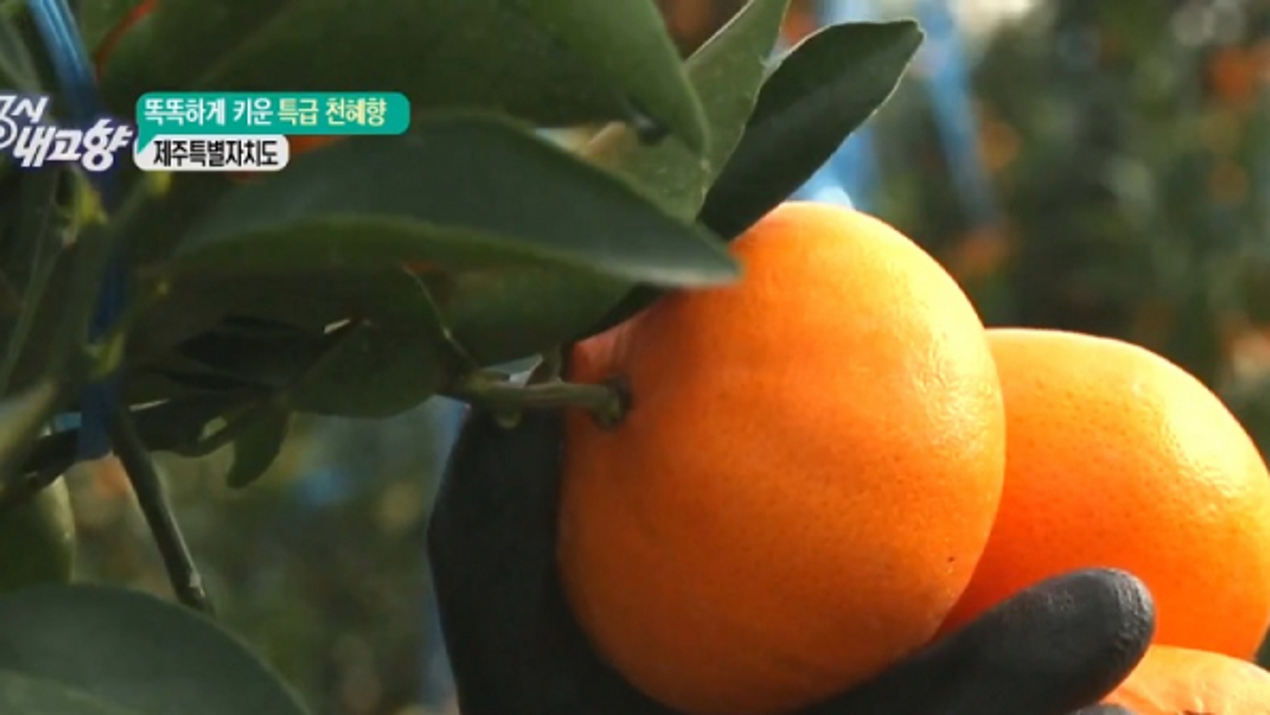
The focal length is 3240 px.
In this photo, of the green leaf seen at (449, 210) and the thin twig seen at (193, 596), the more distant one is the thin twig.
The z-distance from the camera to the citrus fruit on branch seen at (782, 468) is fifty-seven centimetres.
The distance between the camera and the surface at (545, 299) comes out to fifty-six centimetres.
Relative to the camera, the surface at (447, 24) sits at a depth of fifty-three centimetres.
